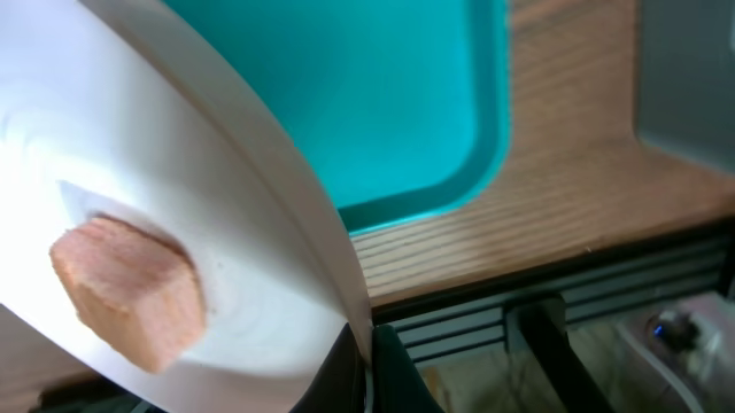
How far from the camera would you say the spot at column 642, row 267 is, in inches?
That's 10.9in.
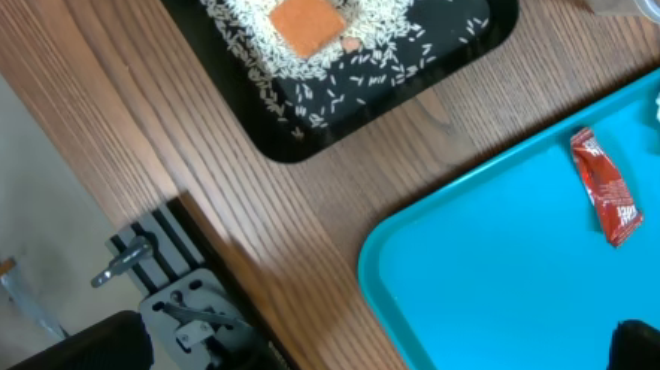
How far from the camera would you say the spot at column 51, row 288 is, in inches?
That's 55.4in.
